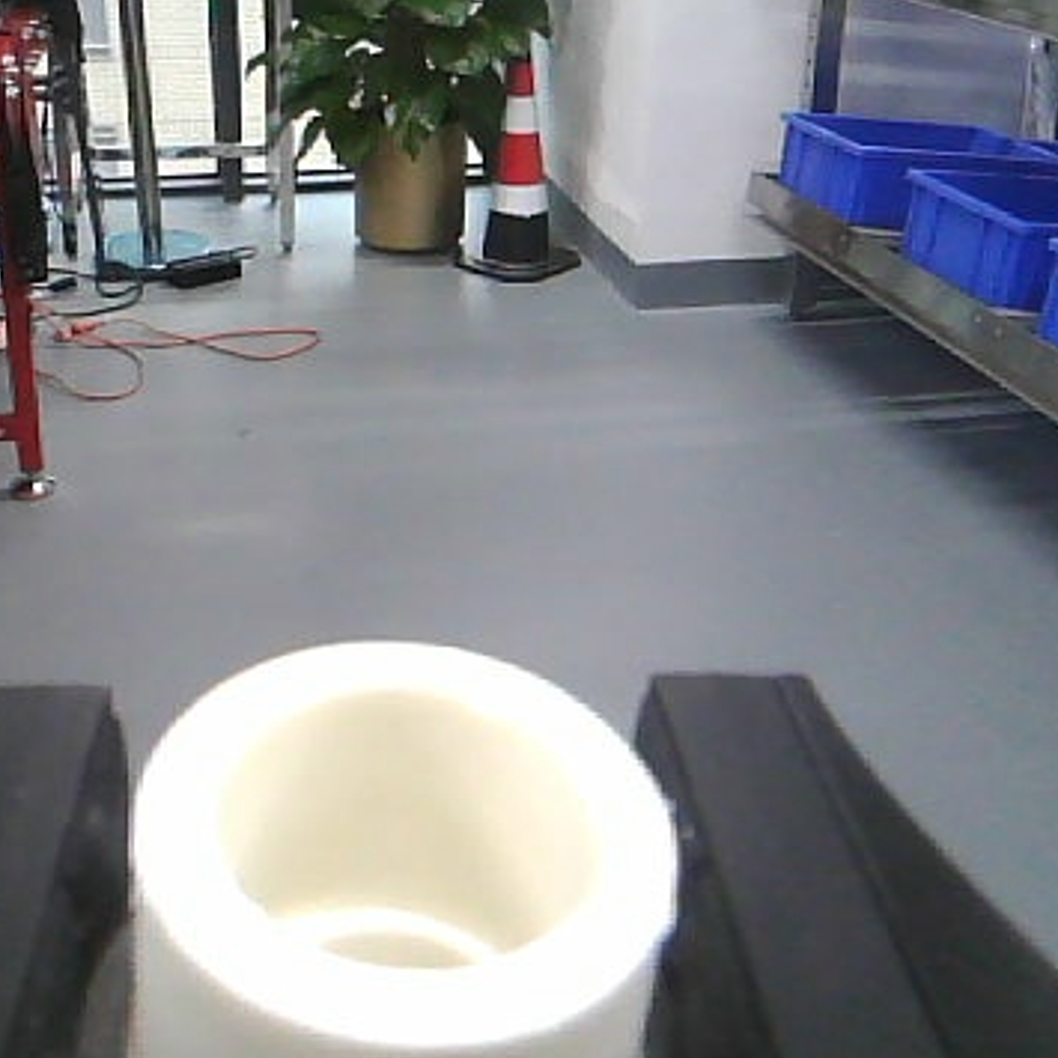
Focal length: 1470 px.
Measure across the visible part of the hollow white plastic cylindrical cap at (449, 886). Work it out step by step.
Actual span ≈ 3.4 cm
Edge pixels: (135, 886), (678, 886)
Span in pixels = 678 - 135 = 543 px
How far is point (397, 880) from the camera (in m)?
0.11
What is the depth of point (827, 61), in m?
3.00
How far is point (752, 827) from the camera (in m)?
0.09
